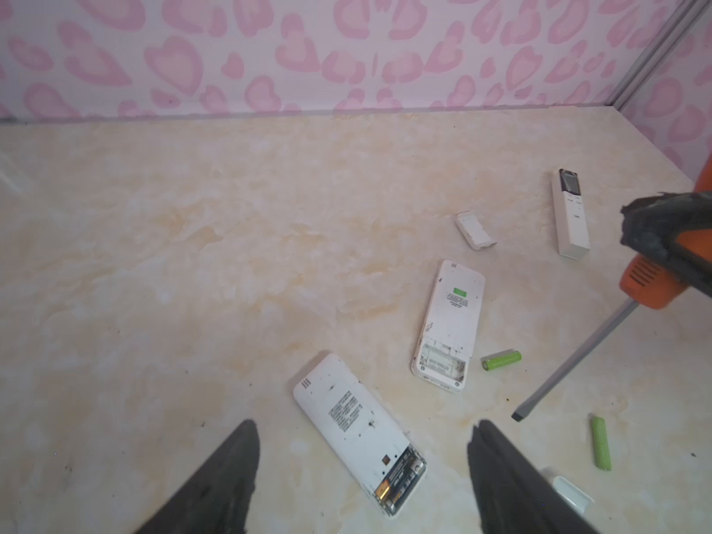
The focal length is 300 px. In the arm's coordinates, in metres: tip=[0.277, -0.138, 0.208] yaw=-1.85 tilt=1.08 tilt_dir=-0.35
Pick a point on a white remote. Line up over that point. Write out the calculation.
White remote: at (354, 425)
Going straight down, the gripper lands at: (331, 473)
Gap right in the image ≈ 0.018 m
Gap up in the image ≈ 0.032 m
Image right, in the arm's axes = (cos(yaw), sin(yaw)) = (cos(-1.85), sin(-1.85)) = (-0.276, -0.961)
Image up, in the arm's axes = (-sin(yaw), cos(yaw)) = (0.961, -0.276)
Move = gap right × image right + gap up × image up = 0.018 × (-0.276, -0.961) + 0.032 × (0.961, -0.276) = (0.026, -0.026) m
Target = tip + move = (0.277, -0.138) + (0.026, -0.026) = (0.303, -0.164) m
Distance to move = √(0.026² + (-0.026)²) = 0.037 m
Lined up already (within 0.02 m)? 0.037 ≥ 0.02, so no
